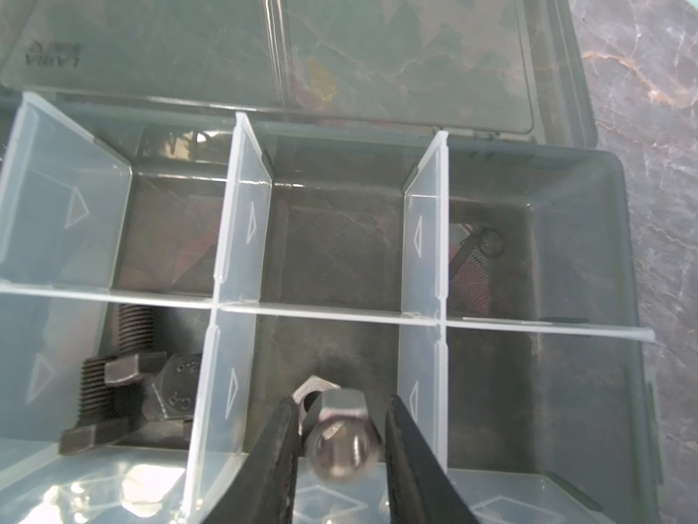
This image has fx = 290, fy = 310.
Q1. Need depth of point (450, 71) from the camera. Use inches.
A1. Somewhere near 6.8 in.

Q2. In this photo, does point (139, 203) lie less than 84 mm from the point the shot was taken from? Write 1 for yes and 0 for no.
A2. 0

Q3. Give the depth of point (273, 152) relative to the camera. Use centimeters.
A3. About 12.6 cm.

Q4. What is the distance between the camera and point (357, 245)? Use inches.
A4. It's roughly 6.0 in from the lens.

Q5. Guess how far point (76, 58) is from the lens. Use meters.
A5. Its depth is about 0.139 m.

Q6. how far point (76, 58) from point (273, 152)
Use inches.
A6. It comes to 4.5 in.

